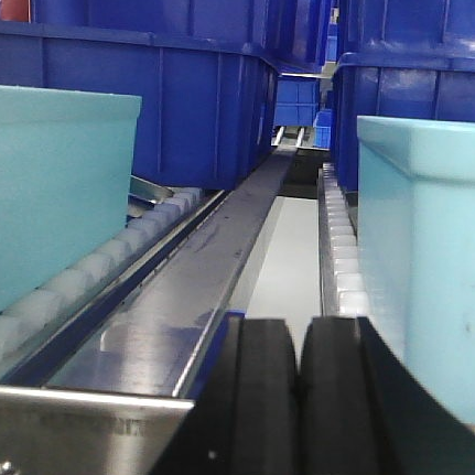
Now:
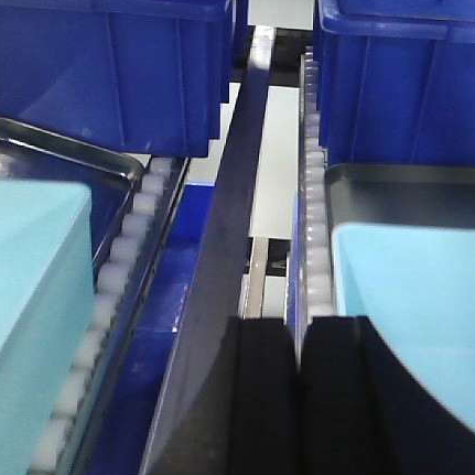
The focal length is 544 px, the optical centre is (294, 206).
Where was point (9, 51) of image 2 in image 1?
[72, 83]
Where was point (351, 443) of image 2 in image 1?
on the gripper
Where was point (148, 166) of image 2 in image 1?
[178, 194]
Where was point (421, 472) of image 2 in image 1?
on the gripper
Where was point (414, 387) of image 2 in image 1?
on the gripper
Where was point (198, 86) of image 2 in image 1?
[232, 115]
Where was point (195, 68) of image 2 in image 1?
[231, 98]
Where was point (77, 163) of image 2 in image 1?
hidden
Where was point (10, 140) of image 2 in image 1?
hidden
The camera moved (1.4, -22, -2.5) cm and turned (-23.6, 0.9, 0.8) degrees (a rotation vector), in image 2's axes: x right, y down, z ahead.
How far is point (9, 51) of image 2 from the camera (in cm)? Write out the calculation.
Same point in image 1: (72, 83)
Lens distortion: small
Corrected for the turn = (72, 83) rotated by (23.6, -0.9, -0.8) degrees = (10, -192)
Parallax in y = -192 - 51 = -243 px
Pixels from centre = -192 - 206 = -398 px
Depth = (focal length * move down - pixels from centre * move ahead) / parallax = (544 * (-22) - (-398) * (-2.5)) / (-243) = (-11968 - 995) / (-243) = -12963 / (-243) = 53.3 cm
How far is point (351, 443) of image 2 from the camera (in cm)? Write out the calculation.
Same point in image 1: it moves with the camera, so can't triangulate
Estimated depth ~ 7.5 cm
